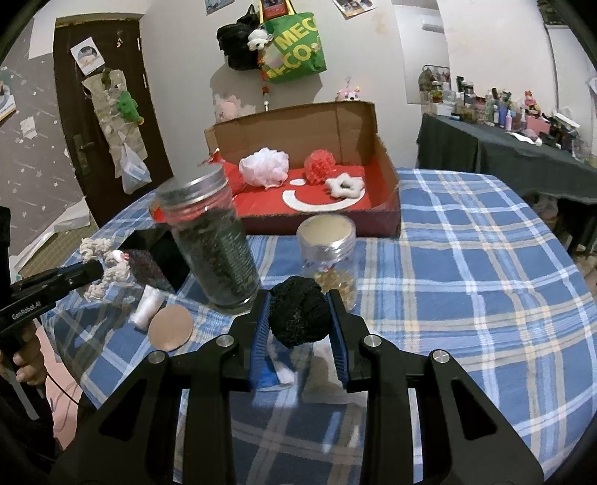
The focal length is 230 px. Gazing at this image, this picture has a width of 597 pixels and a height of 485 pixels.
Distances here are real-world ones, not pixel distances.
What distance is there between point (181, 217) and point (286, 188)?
0.282 metres

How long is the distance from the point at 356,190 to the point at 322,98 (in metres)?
1.088

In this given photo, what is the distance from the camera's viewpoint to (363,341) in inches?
2.82

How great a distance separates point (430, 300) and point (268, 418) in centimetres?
16.1

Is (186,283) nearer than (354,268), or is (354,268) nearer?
(354,268)

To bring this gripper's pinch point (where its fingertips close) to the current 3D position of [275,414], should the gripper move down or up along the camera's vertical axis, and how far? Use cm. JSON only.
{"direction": "down", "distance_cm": 8.2}

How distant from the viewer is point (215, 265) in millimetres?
170

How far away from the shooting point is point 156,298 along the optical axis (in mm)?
194

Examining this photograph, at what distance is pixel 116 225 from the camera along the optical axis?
0.451 m

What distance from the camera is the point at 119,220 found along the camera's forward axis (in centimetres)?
47.6

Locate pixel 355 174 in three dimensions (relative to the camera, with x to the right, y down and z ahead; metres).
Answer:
(0.114, -0.123, 0.423)

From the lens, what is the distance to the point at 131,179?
3.742 ft

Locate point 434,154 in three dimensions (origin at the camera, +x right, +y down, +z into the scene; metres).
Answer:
(0.691, -0.417, 0.949)

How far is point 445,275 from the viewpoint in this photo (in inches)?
7.47

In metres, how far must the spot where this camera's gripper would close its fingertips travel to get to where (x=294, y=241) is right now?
0.140

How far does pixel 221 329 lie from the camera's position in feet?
0.608

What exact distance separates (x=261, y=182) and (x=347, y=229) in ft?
0.940

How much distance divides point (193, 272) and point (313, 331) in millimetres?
125

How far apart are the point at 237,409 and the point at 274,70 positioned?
1.279m

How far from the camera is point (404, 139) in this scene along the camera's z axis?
3.845 ft

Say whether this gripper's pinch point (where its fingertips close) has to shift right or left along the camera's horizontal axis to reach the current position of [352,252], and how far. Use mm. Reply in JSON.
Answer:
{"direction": "right", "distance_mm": 37}

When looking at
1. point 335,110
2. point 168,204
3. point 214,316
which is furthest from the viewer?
point 335,110

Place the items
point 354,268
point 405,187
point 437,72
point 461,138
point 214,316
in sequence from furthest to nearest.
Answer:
point 437,72, point 461,138, point 405,187, point 214,316, point 354,268

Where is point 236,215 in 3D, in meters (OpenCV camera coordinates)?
(-0.047, -0.018, 0.176)

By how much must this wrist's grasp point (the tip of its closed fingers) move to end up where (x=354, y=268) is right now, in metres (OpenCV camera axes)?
(0.042, -0.013, 0.038)

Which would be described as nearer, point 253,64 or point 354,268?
point 354,268
